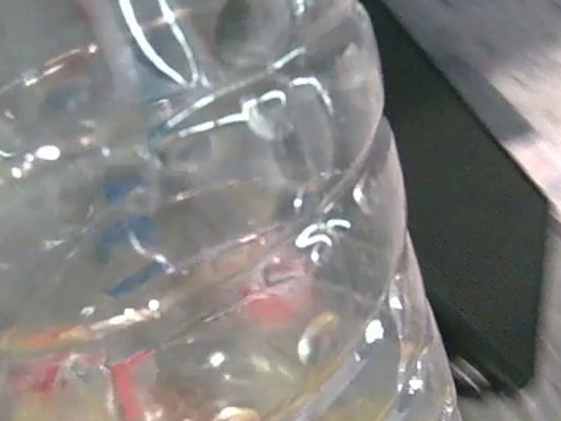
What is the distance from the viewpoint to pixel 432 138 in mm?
475

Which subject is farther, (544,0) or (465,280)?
(544,0)

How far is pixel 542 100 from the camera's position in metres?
0.59

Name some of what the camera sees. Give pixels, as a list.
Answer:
- clear bottle (198, 242)

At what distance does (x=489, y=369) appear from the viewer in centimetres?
46.1

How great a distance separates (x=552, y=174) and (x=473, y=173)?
0.729 feet

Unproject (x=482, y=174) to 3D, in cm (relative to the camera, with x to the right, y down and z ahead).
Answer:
(16.7, -2.9, 51.4)

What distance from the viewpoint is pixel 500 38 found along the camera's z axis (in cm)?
53.5

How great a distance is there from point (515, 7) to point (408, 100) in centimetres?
12.9

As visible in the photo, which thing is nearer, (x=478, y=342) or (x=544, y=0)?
(x=478, y=342)

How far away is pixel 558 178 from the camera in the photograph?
0.68 m

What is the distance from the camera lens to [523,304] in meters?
0.50

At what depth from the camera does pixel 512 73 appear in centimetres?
56.5

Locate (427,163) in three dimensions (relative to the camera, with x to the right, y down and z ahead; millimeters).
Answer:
(109, -34, 463)

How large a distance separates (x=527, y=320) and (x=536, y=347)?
0.02 metres

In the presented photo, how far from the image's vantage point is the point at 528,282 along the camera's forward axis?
1.707ft

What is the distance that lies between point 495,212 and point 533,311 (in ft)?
0.29
